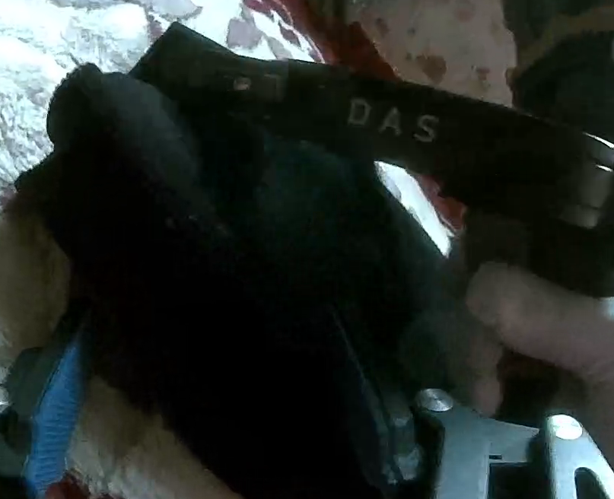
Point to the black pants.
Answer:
[254, 278]

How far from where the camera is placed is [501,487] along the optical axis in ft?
0.256

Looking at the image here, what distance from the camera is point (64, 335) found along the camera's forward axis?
0.092 meters

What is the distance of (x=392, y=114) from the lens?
0.302 feet

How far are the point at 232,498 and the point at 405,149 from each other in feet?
0.331

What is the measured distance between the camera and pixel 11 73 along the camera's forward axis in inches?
4.51

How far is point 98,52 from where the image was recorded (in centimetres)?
14.6

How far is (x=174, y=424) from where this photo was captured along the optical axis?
0.372ft

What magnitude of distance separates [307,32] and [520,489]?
0.338m

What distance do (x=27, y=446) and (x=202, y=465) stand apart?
0.060 meters

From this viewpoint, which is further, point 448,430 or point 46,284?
point 46,284

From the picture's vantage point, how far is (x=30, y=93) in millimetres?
118

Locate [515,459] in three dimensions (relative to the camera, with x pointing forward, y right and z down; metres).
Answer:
(0.077, 0.041, 0.040)

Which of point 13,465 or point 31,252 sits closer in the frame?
point 13,465

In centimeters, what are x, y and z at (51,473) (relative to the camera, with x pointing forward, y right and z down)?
(6.8, -4.3, 4.2)

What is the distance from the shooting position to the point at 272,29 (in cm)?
28.2

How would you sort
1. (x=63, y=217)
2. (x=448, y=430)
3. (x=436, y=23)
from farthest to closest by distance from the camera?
(x=436, y=23) → (x=63, y=217) → (x=448, y=430)

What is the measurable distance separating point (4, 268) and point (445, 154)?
0.104m
